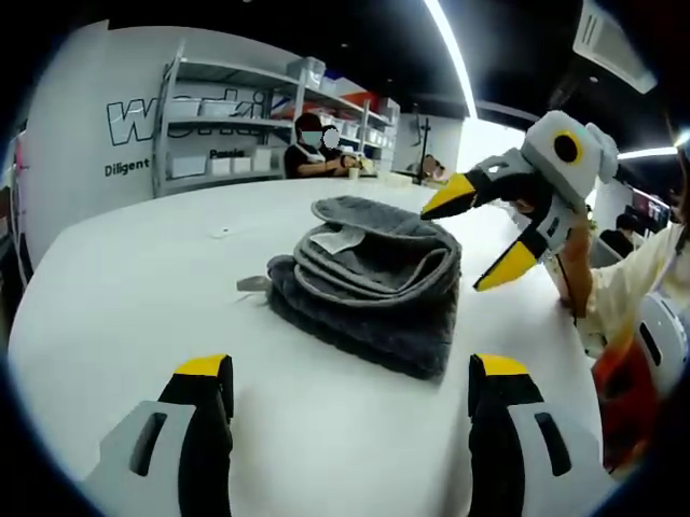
<question>What depth does the camera see the dark grey towel at x=367, y=282 at? Use a full sentence.</question>
<answer>The dark grey towel at x=367, y=282 sits 0.17 meters from the camera.</answer>
<question>Distance of the small white scrap at x=224, y=231 from the lens? Use a full sentence.</question>
<answer>Relative to the camera, the small white scrap at x=224, y=231 sits at a depth of 0.38 meters.</answer>
<question>Need to know if the point at x=360, y=95 is further from the camera than the point at x=535, y=227.</question>
<answer>yes</answer>
<question>Would the point at x=436, y=147 be more than 12 meters from the camera in this shot?</question>
<answer>no</answer>
<question>How far away does the point at x=174, y=283 sit from the point where this was shot? Use a full sentence.</question>
<answer>In this image, the depth of the point at x=174, y=283 is roughly 0.21 meters.</answer>
<question>Work out how far the small white scrap at x=224, y=231 is from the dark grey towel at x=367, y=282. Use a full sentence.</question>
<answer>Taking depth into account, the small white scrap at x=224, y=231 and the dark grey towel at x=367, y=282 are 0.33 meters apart.</answer>
<question>Is it the case that the point at x=259, y=159 lies farther from the camera than the point at x=355, y=82?</question>
<answer>no</answer>
<question>How far off is the point at x=375, y=111 from whoever took this picture? Use a full sentence.</question>
<answer>From the lens, the point at x=375, y=111 is about 4.27 meters away.</answer>
